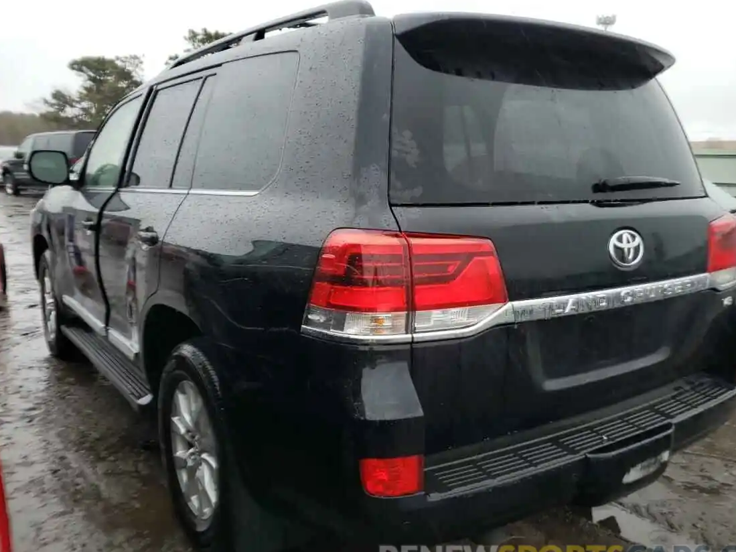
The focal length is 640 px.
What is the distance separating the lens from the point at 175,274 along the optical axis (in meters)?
2.47

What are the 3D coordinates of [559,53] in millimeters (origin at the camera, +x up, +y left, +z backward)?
(744, -642, -2127)

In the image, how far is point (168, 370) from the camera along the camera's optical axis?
8.29ft

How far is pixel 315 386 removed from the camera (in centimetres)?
177

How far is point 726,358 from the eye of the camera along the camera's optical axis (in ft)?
8.07

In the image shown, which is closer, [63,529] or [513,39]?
[513,39]

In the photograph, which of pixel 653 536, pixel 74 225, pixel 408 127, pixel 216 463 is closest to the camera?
pixel 408 127

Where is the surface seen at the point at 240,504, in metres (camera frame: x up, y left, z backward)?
(-0.75, 0.42, -2.14)

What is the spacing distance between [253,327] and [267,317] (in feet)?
0.29

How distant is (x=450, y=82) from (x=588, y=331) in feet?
2.89

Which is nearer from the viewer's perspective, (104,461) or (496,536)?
(496,536)

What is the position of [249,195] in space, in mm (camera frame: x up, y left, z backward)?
(275, 407, -2226)

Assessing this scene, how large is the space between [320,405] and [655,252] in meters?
1.24

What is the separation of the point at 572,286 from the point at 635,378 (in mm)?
495

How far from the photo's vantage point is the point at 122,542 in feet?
8.81

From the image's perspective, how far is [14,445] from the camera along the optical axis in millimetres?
3574

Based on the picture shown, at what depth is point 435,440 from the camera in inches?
69.8

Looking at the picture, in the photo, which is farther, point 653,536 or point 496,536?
point 653,536

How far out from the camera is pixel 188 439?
2492 millimetres

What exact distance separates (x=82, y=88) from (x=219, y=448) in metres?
40.6

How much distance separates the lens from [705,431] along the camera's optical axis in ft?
7.54

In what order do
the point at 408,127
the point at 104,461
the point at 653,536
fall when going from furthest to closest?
the point at 104,461 → the point at 653,536 → the point at 408,127

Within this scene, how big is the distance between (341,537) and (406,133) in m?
1.15
